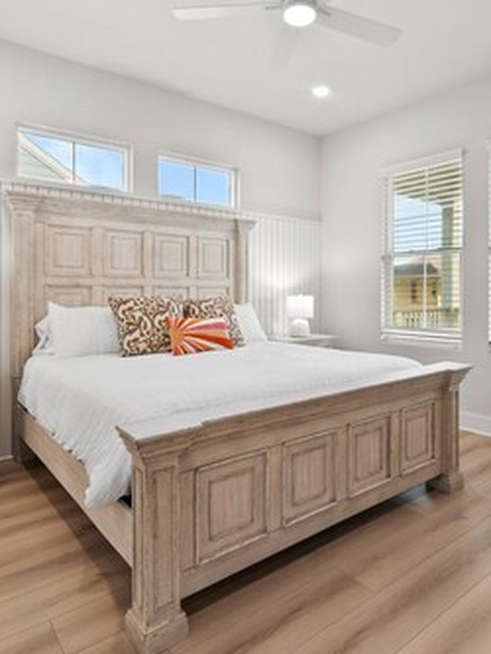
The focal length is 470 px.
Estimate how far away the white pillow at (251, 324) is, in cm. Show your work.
Endpoints: (244, 303), (256, 343)
Real size ≈ 35.3 cm
Size in pixels = √((256 - 244)² + (343 - 303)²) = 42 px
Distance from the camera = focal length · real size / size in pixels = 470 · 35.3 / 42 = 395.0 cm
